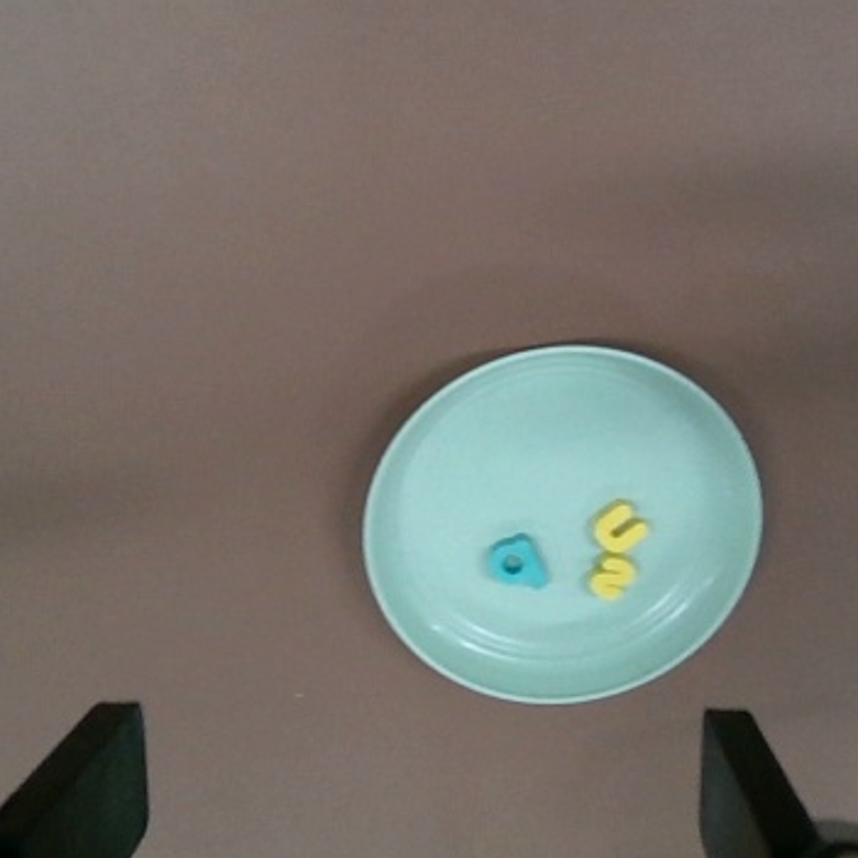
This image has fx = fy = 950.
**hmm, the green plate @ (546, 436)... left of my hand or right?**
right

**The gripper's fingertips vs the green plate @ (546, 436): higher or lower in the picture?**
lower

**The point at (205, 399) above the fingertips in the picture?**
yes

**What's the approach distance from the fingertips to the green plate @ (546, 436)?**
311 mm

